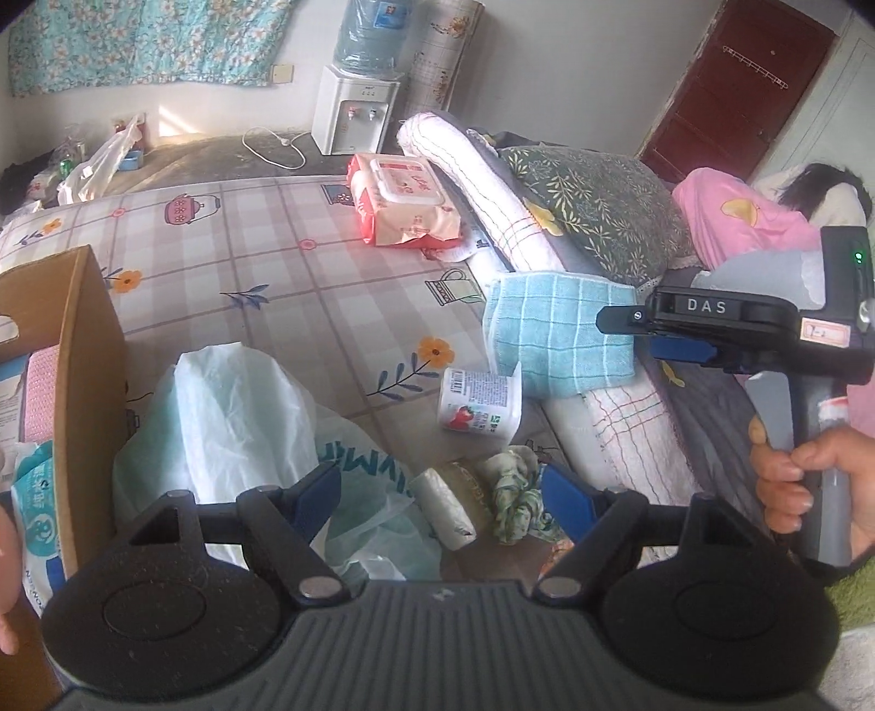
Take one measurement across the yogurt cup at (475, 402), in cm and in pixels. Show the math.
Real size ≈ 6.5 cm
Edge pixels: (439, 398), (521, 407)
Size in the image = √((521 - 439)² + (407 - 398)²) = 82 px
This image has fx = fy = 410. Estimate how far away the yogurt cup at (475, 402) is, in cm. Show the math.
Distance from the camera = focal length × real size / size in the image = 410 × 6.5 / 82 = 32.5 cm
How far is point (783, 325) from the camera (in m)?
0.152
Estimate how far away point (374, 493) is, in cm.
21.6
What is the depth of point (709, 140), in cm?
190.2
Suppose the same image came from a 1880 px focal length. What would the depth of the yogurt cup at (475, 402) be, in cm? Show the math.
Distance from the camera = focal length × real size / size in the image = 1880 × 6.5 / 82 = 149.0 cm
